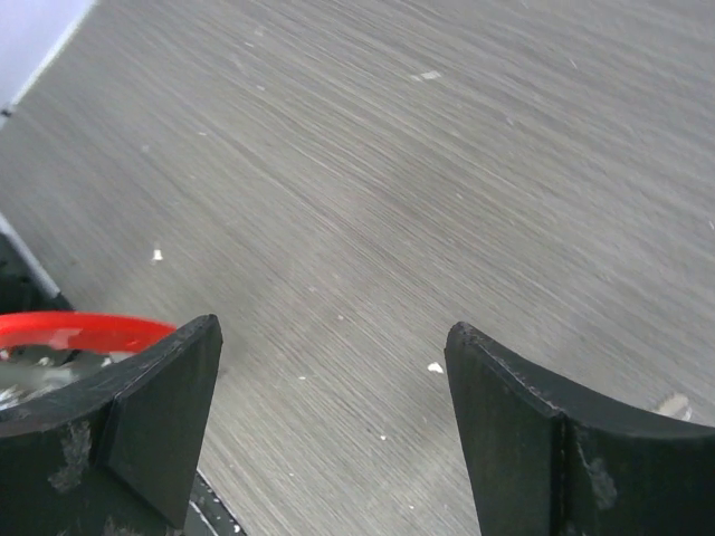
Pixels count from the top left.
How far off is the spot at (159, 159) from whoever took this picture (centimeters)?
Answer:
~48.1 centimeters.
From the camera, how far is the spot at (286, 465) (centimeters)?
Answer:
~36.6 centimeters.
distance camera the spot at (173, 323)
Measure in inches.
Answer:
~16.9 inches.
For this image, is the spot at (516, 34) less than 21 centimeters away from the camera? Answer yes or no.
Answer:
No.
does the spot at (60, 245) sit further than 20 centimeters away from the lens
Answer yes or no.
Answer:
Yes.
